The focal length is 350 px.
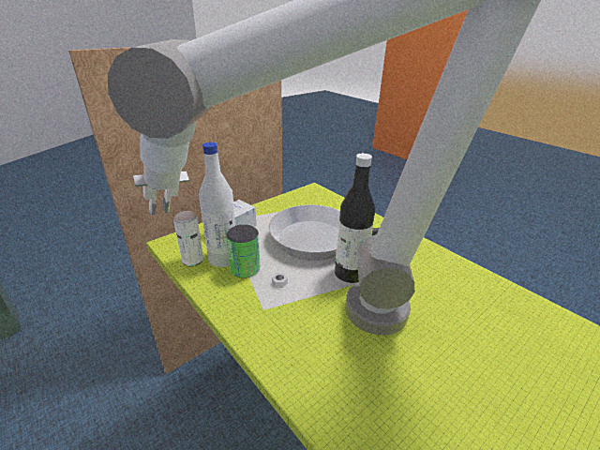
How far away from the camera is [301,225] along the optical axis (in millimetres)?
1032

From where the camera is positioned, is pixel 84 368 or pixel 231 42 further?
pixel 84 368

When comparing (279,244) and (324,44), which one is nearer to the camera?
(324,44)

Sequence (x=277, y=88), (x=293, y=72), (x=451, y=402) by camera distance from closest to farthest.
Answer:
(x=293, y=72) < (x=451, y=402) < (x=277, y=88)

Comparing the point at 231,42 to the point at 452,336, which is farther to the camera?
the point at 452,336

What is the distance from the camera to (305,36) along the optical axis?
0.402 m

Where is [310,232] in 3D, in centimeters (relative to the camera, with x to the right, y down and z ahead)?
(3.1, 2.0, 100.3)

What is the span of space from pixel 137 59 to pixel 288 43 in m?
0.168

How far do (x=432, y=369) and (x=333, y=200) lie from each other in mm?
661

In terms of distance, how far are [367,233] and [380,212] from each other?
2.032m

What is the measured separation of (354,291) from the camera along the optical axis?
29.66 inches

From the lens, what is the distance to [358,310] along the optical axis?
2.312 ft

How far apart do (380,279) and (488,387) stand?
259 millimetres

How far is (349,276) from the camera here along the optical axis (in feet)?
2.681

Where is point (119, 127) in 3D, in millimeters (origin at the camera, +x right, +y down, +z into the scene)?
(-506, -275, 980)

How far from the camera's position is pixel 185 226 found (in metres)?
0.800

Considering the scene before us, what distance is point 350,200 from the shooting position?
73.3 cm

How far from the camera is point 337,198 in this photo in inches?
46.98

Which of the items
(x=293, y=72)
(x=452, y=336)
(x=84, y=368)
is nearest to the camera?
(x=293, y=72)

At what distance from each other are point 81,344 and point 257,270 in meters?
1.287

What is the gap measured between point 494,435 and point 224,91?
0.635 m

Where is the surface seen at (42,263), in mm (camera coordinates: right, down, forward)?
(-1561, 236, 2119)

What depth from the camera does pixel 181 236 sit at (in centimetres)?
81.6
